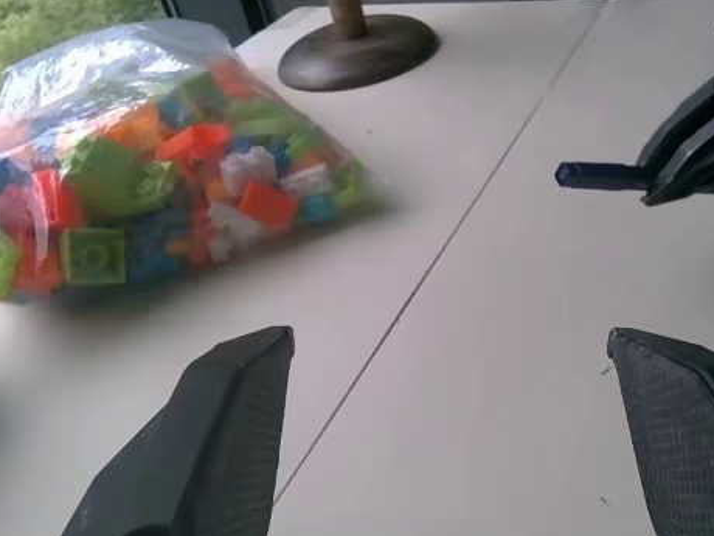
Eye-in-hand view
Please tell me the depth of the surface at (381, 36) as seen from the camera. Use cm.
I'd say 53.9 cm.
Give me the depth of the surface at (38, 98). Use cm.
Maybe 37.0 cm.
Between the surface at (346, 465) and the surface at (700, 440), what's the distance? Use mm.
Around 180 mm, point to point.
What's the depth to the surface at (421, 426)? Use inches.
Somewhere near 9.5 in.
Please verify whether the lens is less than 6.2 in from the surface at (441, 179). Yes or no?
no
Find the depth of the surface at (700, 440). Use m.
About 0.070 m.
